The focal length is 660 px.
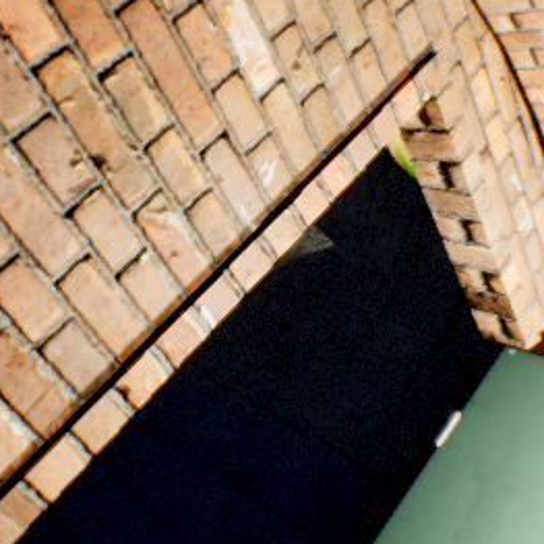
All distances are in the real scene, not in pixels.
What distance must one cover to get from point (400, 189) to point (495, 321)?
4.08 feet

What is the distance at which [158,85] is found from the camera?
1.26 metres

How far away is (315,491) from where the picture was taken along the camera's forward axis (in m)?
2.74

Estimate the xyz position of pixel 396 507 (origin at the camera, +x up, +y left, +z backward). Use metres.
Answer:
(-0.72, -0.38, -2.16)

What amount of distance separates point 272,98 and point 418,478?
4.46 feet

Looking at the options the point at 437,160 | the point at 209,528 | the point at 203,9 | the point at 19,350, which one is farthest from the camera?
the point at 209,528

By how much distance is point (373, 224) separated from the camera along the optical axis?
11.7 ft

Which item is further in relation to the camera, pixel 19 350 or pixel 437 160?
pixel 437 160

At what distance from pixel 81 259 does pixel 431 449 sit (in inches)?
59.1

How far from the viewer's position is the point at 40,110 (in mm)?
1119

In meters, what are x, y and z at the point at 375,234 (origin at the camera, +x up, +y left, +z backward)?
(0.22, -0.54, -3.55)

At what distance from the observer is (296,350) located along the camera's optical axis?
337 cm

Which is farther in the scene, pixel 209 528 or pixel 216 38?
pixel 209 528

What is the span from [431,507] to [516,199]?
1.01 m

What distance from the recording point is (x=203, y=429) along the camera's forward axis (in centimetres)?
326

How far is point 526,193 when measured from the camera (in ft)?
7.34

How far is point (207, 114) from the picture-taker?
135 centimetres

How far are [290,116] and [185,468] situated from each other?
6.89ft

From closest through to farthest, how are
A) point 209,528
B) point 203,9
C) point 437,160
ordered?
point 203,9
point 437,160
point 209,528

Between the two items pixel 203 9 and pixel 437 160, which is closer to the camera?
pixel 203 9

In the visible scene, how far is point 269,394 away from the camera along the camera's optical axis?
324cm

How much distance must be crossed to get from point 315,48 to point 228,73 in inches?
10.2

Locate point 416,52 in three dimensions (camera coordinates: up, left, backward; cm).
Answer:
(59, -39, -174)
